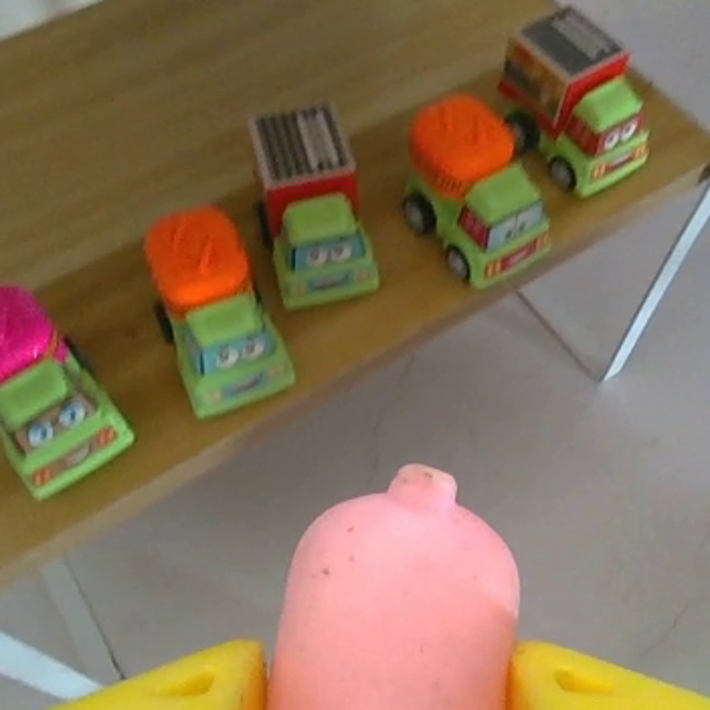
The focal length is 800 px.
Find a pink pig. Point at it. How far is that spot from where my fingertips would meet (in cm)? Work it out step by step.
Where the fingertips would meet: at (386, 683), depth ~ 9.4 cm
Pink pig: at (393, 601), depth ~ 8.6 cm
Forward = object depth - fingertip depth = 8.6 - 9.4 = -0.8 cm
Right of the fingertips ~ 0.1 cm
Down from the fingertips ~ -1.2 cm
Distance = sqrt(forward**2 + right**2 + down**2) = sqrt((-0.8)**2 + 0.1**2 + (-1.2)**2) = 1.4 cm
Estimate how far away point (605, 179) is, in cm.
25.8
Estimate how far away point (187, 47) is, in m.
0.299
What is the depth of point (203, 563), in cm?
37.0
